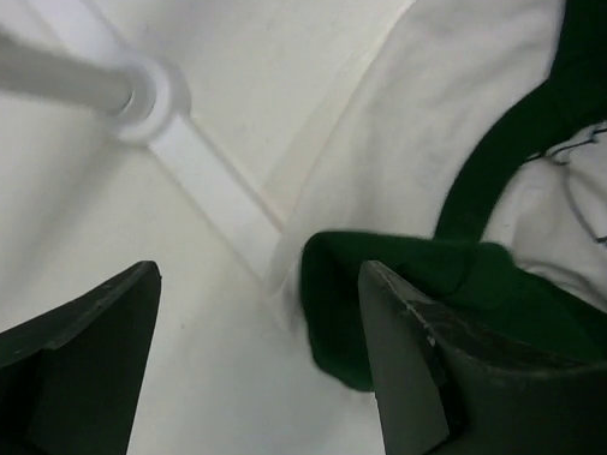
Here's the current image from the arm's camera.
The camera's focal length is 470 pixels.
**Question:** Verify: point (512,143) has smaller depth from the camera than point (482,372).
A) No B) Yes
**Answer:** A

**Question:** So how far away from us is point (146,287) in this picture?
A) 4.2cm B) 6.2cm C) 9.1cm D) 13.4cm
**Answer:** D

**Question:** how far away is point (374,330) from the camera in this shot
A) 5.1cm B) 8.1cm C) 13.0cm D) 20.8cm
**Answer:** C

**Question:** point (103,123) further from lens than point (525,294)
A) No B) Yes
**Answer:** B

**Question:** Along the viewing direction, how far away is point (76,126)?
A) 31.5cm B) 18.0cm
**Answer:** A

